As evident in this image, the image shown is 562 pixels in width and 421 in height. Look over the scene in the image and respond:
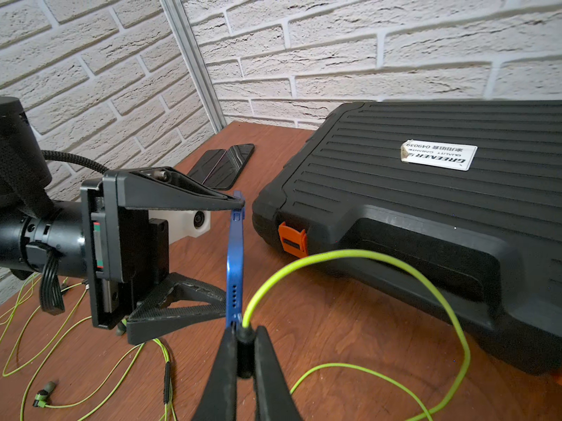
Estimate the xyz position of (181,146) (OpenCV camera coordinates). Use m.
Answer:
(-0.307, -0.183, 0.681)

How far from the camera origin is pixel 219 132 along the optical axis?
2.252 feet

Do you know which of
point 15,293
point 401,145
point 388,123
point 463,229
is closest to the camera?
point 463,229

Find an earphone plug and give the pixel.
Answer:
(244,361)

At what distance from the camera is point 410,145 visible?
0.300 meters

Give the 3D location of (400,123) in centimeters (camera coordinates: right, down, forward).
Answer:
(15.4, -10.8, 33.8)

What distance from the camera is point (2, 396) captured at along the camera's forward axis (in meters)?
0.273

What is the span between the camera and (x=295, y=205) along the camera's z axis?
0.279 metres

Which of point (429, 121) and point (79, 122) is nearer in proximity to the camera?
point (429, 121)

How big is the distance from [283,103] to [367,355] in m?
0.492

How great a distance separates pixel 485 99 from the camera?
351 mm

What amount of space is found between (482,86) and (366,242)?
0.847 ft

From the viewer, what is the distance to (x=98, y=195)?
14.3 centimetres

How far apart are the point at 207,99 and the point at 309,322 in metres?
0.663

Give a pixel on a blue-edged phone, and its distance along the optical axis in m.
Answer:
(235,247), 0.119 m

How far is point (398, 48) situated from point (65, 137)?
2.176 feet

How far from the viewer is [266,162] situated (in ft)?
1.652

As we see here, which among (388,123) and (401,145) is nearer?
(401,145)

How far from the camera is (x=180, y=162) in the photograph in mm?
628
